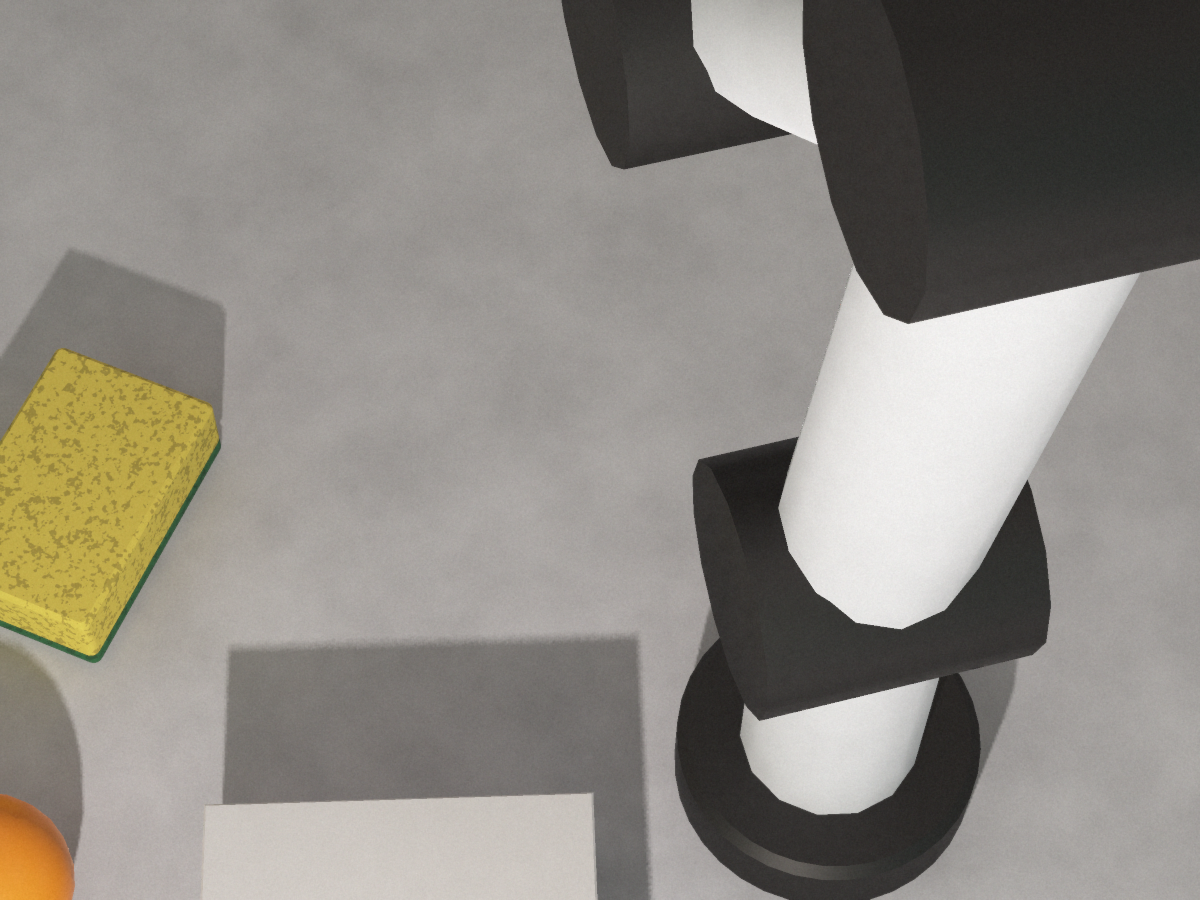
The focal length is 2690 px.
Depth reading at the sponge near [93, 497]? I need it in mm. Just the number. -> 1083
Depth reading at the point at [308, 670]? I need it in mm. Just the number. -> 1084
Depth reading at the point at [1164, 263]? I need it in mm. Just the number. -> 603
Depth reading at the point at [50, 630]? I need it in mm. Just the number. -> 1071
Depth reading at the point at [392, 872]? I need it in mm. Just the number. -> 985
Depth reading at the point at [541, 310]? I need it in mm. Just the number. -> 1169
